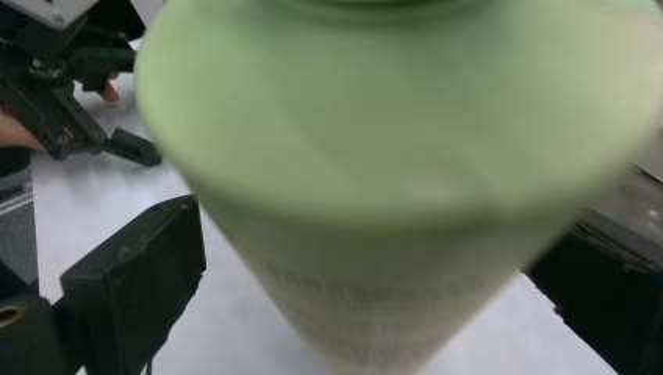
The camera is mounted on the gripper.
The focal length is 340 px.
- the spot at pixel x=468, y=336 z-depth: 19.0 cm
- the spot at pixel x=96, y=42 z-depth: 28.5 cm
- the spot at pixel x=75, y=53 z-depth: 26.1 cm
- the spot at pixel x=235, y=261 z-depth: 22.8 cm
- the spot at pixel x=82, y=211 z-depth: 26.1 cm
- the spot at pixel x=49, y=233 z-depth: 25.1 cm
